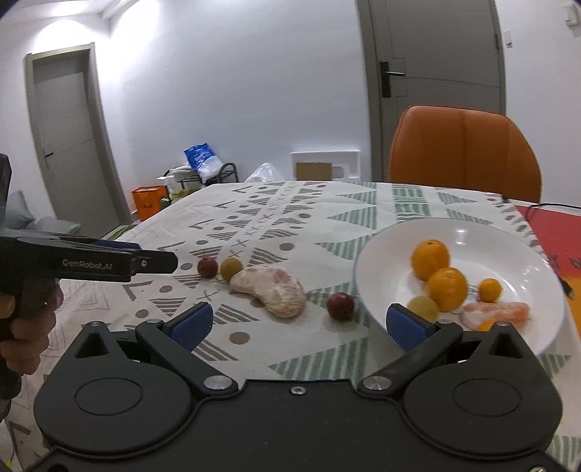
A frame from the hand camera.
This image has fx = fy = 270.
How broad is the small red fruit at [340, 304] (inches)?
For the small red fruit at [340, 304], the width is 1.0 in.
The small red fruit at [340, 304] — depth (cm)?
The distance between the lens and the small red fruit at [340, 304] is 22.6 cm.
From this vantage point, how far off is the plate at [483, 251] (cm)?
The plate at [483, 251] is at a depth of 25.4 cm.
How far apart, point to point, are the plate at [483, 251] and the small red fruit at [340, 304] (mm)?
As the crow flies, the plate at [483, 251] to the small red fruit at [340, 304] is 180 mm.
